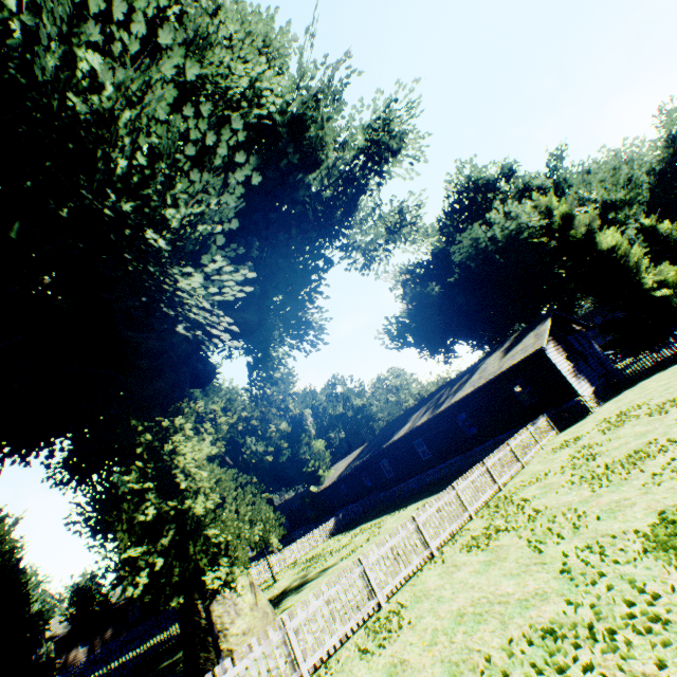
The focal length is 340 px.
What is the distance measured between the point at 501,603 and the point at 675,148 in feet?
310

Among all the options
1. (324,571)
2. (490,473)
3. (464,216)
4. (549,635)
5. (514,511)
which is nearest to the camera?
(549,635)

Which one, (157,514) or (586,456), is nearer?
(157,514)

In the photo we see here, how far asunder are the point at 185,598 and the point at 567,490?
11.4 metres

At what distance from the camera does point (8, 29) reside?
7.59m

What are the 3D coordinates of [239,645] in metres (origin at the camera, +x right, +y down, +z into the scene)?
(-3.11, 9.67, 10.65)

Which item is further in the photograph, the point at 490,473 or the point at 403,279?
the point at 403,279

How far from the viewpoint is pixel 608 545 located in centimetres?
606

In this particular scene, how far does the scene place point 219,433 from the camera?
152 ft

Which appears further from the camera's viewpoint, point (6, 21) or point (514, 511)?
point (514, 511)

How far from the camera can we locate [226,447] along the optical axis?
48344 mm

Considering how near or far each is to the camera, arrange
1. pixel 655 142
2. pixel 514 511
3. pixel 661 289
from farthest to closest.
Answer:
pixel 655 142, pixel 661 289, pixel 514 511

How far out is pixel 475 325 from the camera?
3591 centimetres

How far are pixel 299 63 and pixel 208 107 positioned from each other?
53.8 ft

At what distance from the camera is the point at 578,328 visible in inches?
1070

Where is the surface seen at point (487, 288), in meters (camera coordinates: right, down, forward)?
(15.34, -5.19, 34.94)

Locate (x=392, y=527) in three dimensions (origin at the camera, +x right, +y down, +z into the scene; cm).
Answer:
(308, 1069, 1916)

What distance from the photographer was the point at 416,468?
95.2 feet

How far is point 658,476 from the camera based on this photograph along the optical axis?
24.8ft

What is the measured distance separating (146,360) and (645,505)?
59.4 ft

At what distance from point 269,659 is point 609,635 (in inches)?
256

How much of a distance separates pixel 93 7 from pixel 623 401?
1029 inches

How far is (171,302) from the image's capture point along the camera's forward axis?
10875 mm
